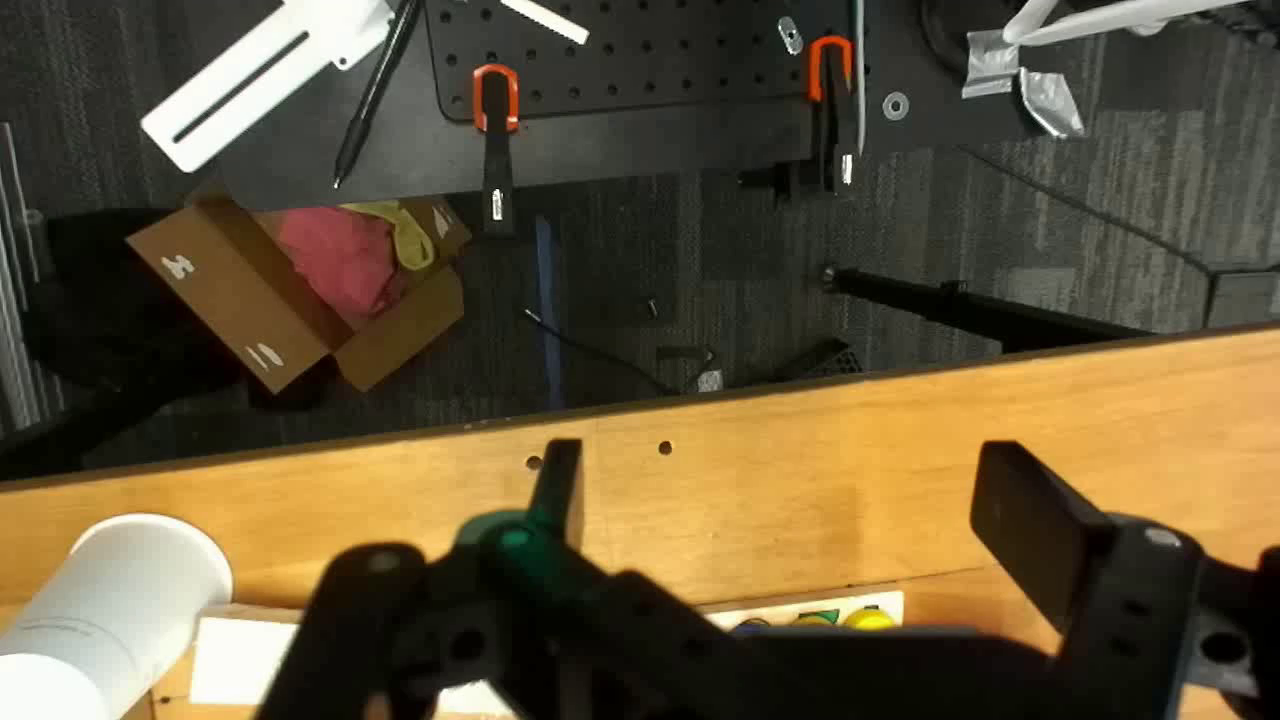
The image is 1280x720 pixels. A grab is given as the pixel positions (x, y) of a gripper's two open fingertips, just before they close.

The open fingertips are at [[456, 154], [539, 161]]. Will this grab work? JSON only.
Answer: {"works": true}

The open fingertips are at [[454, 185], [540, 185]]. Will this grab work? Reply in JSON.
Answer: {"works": true}

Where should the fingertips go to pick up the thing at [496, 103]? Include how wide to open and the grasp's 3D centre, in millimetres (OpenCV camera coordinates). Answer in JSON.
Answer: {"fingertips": [[469, 157], [526, 160]], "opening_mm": 37, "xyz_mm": [-98, -137, 489]}

